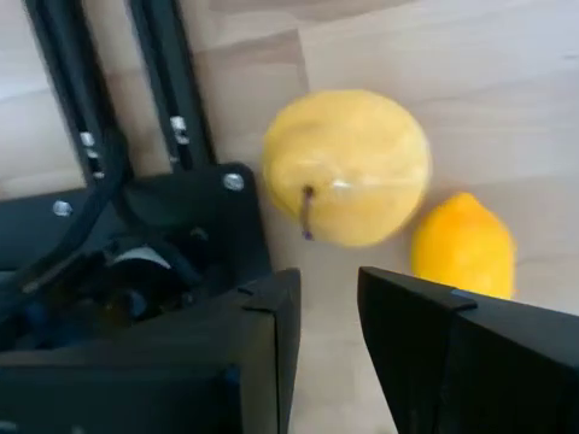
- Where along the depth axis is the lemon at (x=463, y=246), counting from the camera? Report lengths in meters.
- 0.177 meters.
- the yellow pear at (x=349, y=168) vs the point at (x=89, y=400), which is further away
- The yellow pear at (x=349, y=168).
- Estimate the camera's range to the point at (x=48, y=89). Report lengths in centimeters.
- 22.9 centimeters.
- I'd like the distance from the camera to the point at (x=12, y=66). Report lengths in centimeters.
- 22.8 centimeters.
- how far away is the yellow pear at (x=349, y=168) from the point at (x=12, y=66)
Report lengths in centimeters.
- 21.3 centimeters.
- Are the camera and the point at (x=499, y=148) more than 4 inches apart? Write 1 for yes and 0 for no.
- 1
